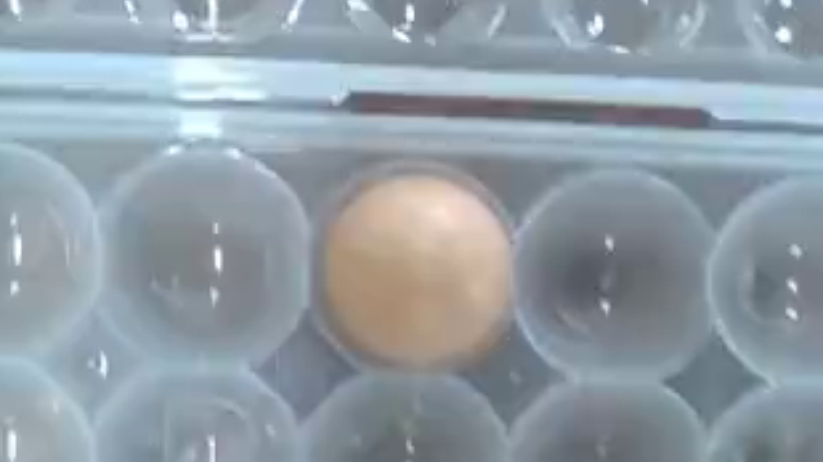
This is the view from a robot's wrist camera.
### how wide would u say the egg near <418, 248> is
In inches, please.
About 1.6 inches.

